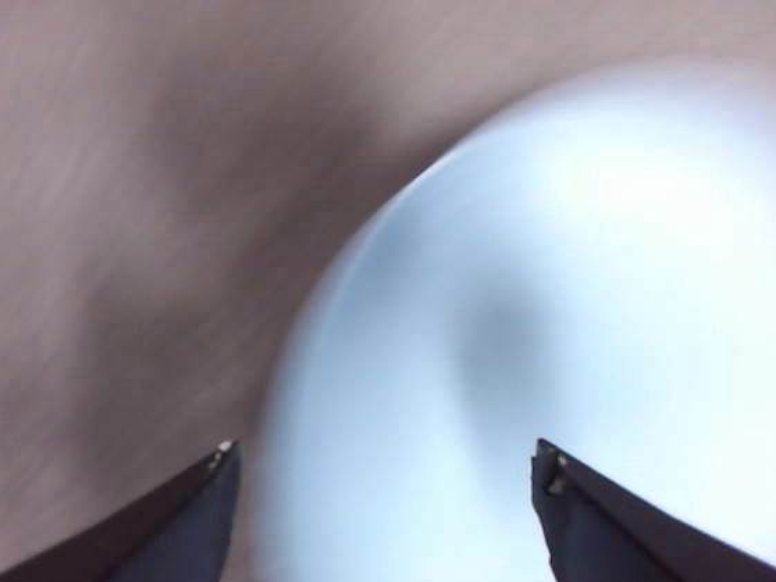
fingertips to the blurred plate at (556,391) under 5 centimetres? No
